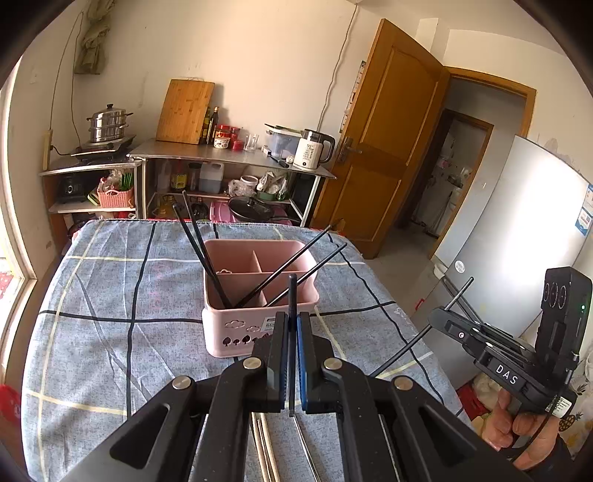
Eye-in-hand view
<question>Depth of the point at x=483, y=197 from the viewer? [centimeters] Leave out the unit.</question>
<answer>188.9</answer>
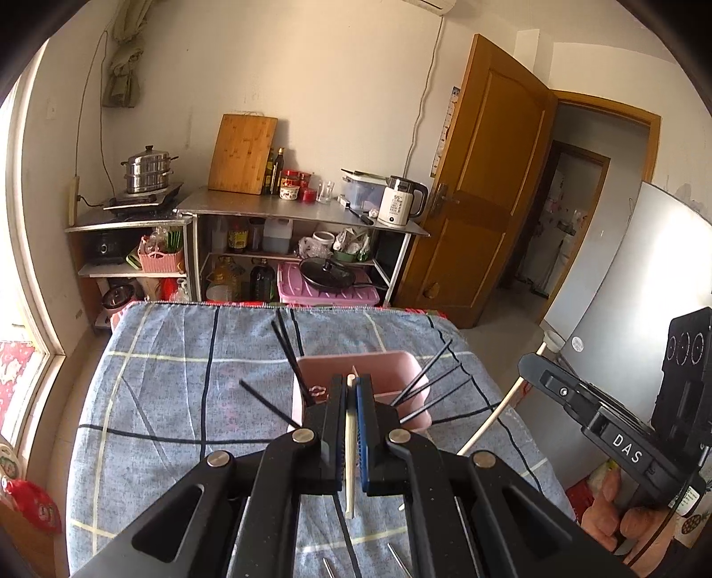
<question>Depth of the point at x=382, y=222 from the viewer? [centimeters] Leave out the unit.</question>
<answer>125.7</answer>
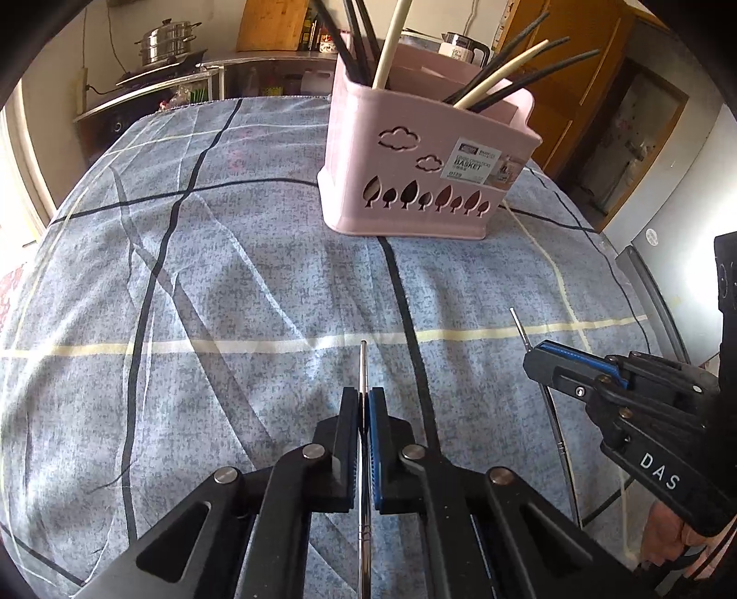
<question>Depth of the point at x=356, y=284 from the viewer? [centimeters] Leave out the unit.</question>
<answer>17.7</answer>
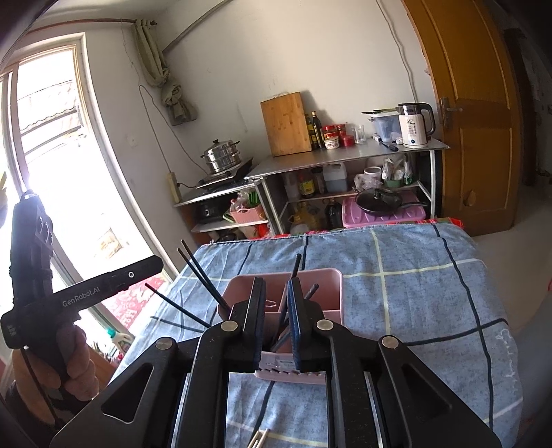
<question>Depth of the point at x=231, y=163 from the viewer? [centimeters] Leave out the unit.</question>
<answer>140.0</answer>
